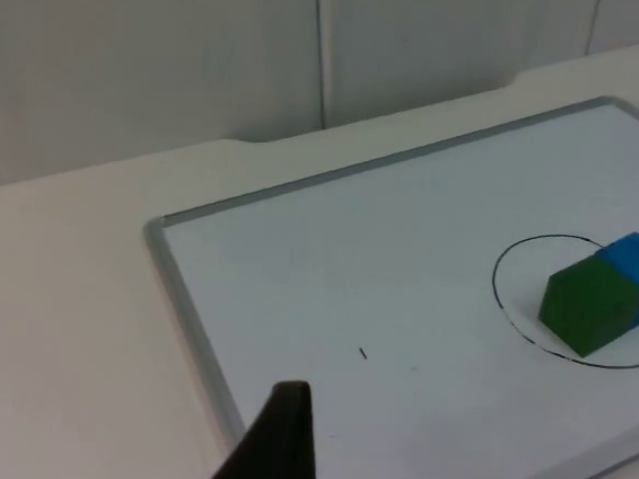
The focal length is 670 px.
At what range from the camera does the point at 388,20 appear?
762 millimetres

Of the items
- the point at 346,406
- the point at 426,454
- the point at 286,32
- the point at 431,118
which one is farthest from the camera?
the point at 431,118

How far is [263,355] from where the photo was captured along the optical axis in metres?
0.516

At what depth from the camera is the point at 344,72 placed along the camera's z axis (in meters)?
0.784

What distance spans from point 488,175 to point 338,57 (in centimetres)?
22.1

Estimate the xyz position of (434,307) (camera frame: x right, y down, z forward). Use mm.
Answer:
(94, 56, 549)

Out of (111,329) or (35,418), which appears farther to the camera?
(111,329)

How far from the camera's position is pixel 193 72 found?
27.83 inches

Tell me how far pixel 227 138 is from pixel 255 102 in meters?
0.053

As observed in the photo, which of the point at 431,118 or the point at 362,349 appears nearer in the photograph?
the point at 362,349

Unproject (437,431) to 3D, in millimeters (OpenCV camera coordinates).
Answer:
(81, 131, 461)

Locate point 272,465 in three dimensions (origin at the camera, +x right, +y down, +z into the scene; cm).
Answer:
(-0.6, 3.0, 8.8)

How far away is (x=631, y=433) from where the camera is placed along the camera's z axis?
45.7cm

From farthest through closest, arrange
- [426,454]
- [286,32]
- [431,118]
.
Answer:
1. [431,118]
2. [286,32]
3. [426,454]

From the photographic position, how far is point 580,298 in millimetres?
488

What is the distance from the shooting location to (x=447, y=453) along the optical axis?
1.469ft

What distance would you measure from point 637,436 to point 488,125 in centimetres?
42.2

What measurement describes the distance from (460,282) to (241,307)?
187 mm

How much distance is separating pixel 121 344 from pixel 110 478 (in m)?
0.117

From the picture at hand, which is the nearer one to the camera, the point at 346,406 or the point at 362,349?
the point at 346,406

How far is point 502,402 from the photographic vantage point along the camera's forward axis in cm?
47.7

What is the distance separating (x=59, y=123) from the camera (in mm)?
687

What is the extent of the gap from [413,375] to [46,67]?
1.461ft
